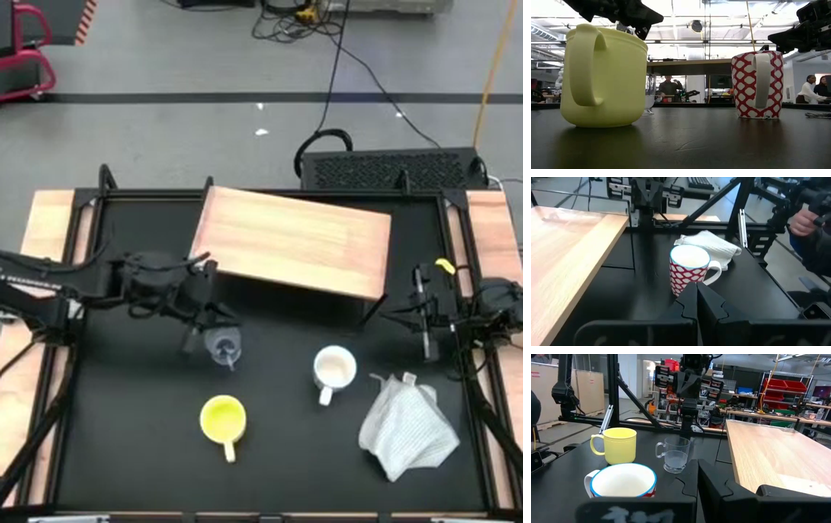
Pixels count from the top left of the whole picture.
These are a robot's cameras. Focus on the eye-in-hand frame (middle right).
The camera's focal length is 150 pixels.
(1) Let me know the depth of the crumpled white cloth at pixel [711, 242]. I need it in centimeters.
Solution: 48.6 cm
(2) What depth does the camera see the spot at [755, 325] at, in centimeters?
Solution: 3.5 cm
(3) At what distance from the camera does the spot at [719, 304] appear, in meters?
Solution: 0.070 m
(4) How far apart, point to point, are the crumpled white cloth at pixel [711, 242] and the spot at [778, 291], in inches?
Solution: 9.3 in
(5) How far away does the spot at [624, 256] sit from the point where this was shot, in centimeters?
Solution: 46.4 cm
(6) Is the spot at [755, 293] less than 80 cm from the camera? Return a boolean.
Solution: true
